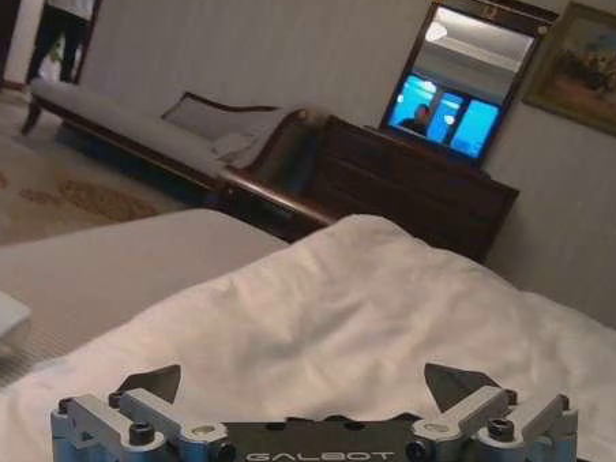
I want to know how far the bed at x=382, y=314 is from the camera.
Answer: Estimated at 0.85 m.
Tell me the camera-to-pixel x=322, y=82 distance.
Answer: Looks like 3.72 m.
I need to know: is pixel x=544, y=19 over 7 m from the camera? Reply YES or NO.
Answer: NO.
